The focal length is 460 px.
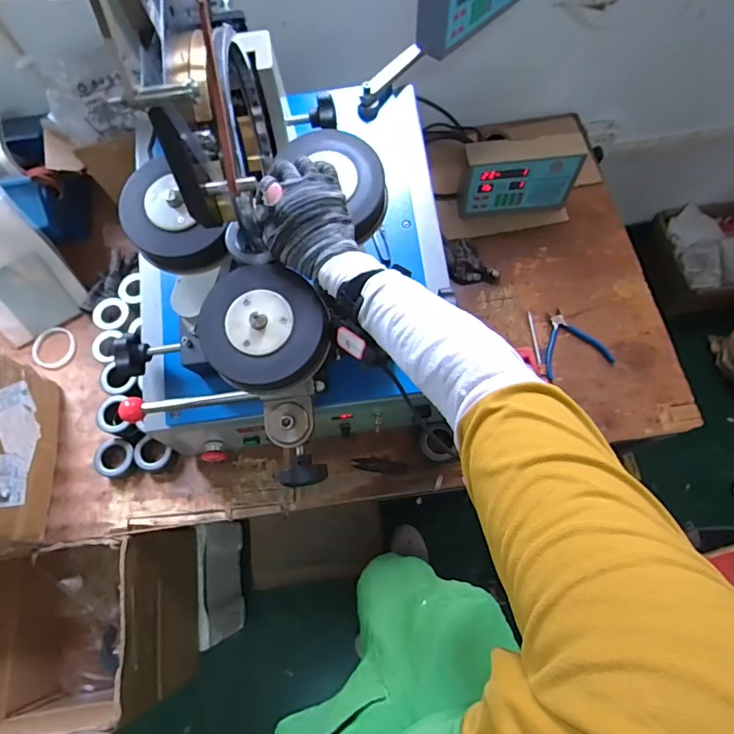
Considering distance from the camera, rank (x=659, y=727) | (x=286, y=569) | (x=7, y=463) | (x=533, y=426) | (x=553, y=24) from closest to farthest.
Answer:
(x=659, y=727) < (x=533, y=426) < (x=7, y=463) < (x=553, y=24) < (x=286, y=569)

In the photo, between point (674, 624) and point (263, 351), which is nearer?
point (674, 624)

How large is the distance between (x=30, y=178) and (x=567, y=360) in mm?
1055

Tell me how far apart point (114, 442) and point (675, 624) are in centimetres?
88.4

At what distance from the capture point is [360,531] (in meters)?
1.404

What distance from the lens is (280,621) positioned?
4.375 ft

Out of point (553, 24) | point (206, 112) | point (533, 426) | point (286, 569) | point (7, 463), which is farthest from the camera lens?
point (286, 569)

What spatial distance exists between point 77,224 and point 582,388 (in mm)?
1091

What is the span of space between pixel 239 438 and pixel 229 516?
15.4cm

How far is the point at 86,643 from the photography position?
1036mm

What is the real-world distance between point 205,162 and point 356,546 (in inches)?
47.70

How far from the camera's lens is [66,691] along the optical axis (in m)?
0.952

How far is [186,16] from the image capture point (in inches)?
18.18

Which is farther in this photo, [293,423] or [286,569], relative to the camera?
[286,569]

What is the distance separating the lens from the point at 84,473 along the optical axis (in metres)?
0.849

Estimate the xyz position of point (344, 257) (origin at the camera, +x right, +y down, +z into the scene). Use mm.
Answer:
(-22, -110, 465)

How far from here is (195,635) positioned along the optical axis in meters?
1.024

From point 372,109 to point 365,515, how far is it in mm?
1087

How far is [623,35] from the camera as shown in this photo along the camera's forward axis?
93.2 centimetres

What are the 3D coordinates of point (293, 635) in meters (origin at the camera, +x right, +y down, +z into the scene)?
(-0.209, 0.761, 1.325)

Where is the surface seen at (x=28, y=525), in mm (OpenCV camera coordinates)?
(-552, 259, 762)

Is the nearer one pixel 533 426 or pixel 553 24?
pixel 533 426

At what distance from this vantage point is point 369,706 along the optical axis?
1.513 feet
